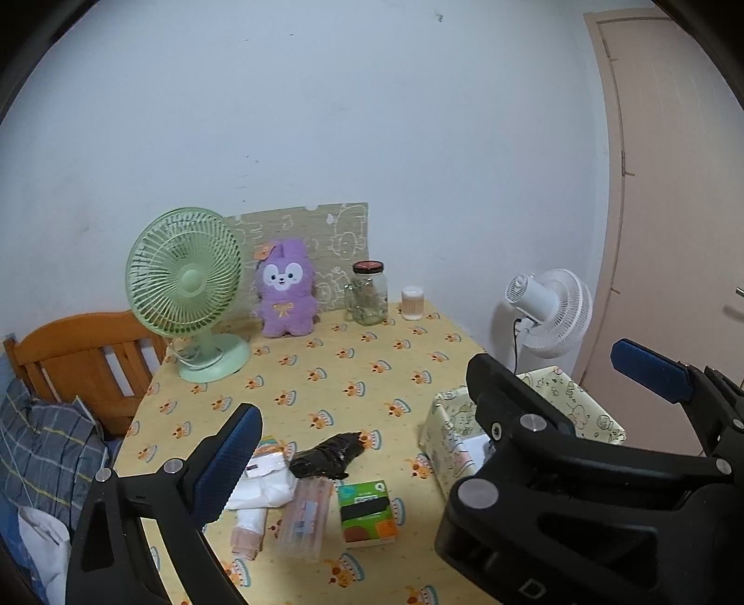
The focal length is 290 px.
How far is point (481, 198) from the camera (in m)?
0.740
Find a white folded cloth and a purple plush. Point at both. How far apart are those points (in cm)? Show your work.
White folded cloth: at (265, 487), depth ≈ 24.8 cm
Purple plush: at (285, 293), depth ≈ 60.3 cm
Gap across the image ≈ 25.0 cm
Depth gap = 60.3 - 24.8 = 35.5 cm
Straight-line distance = sqrt(gap across the image^2 + depth gap^2) = sqrt(25.0^2 + 35.5^2) = 43.4 cm
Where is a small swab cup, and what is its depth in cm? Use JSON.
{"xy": [413, 303], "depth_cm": 68.5}
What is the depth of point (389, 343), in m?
0.605
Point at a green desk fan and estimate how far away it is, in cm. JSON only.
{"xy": [186, 289], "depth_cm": 36.7}
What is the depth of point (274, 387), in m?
0.473
